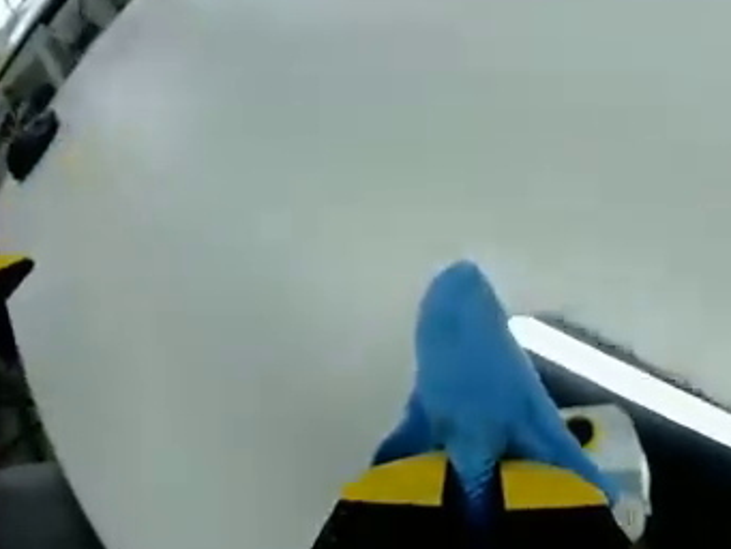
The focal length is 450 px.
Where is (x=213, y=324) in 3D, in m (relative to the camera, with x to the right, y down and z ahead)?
(-0.070, 0.023, 0.200)

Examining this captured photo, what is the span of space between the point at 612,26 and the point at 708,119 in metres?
0.069

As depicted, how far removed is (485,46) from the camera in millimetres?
192

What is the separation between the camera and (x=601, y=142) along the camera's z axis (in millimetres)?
150

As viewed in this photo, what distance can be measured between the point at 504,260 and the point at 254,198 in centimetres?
12.6

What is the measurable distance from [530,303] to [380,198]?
7.5cm

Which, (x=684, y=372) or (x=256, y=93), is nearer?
(x=684, y=372)

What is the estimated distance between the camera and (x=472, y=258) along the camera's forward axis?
157 millimetres

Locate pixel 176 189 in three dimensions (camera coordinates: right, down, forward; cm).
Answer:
(-11.4, -4.8, 25.0)

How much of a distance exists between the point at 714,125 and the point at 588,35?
0.245 ft

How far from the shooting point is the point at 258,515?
0.158m

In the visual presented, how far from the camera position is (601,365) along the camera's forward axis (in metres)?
0.120

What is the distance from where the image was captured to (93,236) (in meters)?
0.282

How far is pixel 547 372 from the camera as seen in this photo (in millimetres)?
127

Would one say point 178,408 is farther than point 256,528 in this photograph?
Yes

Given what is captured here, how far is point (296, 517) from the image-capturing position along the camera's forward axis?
0.497ft

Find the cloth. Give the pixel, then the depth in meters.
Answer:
[470,361], 0.117 meters

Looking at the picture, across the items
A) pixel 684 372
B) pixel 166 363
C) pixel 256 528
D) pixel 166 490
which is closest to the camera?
pixel 684 372
